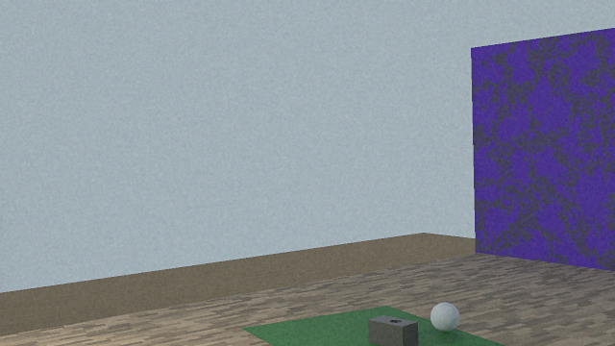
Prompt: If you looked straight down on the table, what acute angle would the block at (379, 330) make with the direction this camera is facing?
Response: 43°.

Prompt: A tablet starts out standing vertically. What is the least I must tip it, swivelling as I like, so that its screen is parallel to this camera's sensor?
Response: 3°.

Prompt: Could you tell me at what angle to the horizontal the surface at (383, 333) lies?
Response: 90°.

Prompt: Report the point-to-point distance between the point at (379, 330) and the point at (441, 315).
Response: 0.104 m.

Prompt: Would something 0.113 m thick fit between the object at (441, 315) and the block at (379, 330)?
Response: No.

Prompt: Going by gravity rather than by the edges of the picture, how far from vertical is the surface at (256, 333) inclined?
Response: 88°.

